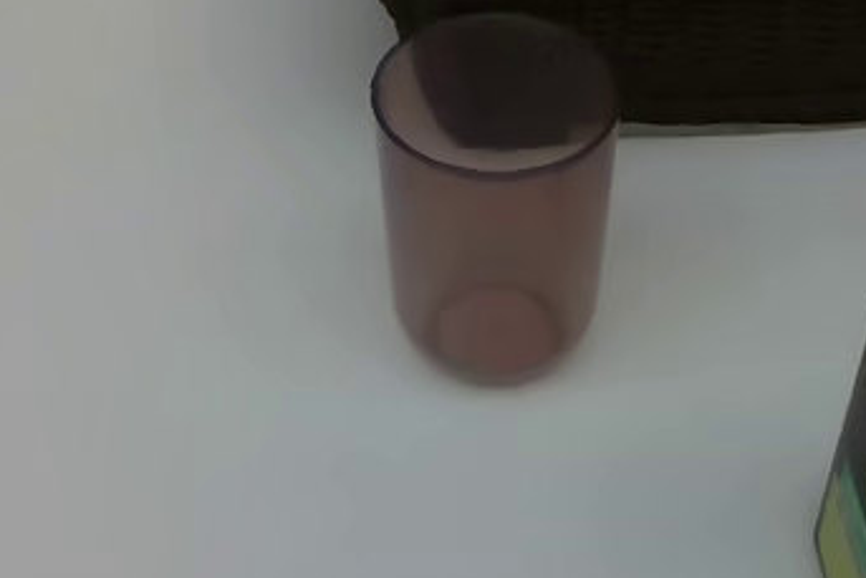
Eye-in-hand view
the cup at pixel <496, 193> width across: 6.3 centimeters
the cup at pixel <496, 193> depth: 40.3 centimeters
